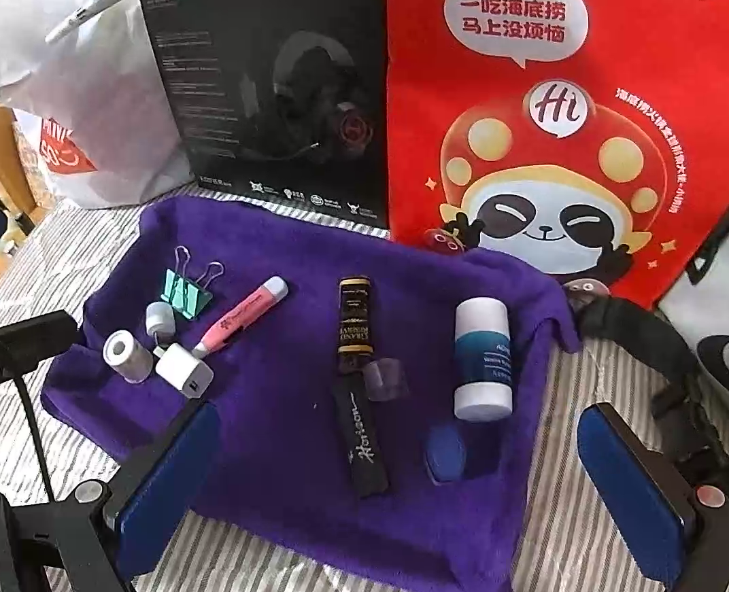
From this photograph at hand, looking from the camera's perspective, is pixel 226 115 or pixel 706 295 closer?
pixel 706 295

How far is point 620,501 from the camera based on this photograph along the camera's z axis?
75mm

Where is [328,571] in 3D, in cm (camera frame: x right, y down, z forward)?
(-2.5, 16.5, 21.0)

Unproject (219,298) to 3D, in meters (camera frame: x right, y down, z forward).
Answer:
(-0.116, 0.003, 0.319)

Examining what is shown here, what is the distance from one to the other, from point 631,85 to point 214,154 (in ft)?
1.107

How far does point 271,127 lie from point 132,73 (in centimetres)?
14.6

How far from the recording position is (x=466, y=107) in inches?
8.53

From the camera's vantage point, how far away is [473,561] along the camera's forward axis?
7.26 inches

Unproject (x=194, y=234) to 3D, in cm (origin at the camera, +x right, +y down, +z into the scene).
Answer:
(-15.0, -5.2, 34.2)

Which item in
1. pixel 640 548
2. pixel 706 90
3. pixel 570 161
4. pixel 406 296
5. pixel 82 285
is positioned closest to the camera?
pixel 640 548

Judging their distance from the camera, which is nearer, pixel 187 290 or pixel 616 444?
pixel 616 444

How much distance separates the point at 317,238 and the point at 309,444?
14.9 centimetres

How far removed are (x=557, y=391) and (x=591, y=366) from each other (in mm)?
37

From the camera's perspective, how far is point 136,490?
0.231 ft

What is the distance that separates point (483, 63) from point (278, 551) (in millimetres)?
306

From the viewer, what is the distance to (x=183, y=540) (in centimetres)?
22.0

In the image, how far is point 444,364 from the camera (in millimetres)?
276

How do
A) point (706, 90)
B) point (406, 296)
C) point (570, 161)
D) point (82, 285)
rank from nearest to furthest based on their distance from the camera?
point (706, 90) → point (570, 161) → point (406, 296) → point (82, 285)

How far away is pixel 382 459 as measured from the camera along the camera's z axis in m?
0.235

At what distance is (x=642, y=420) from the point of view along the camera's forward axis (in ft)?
0.794

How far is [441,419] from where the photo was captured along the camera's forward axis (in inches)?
10.01

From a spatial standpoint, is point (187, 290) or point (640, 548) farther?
point (187, 290)

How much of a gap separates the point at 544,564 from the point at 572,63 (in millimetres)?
287
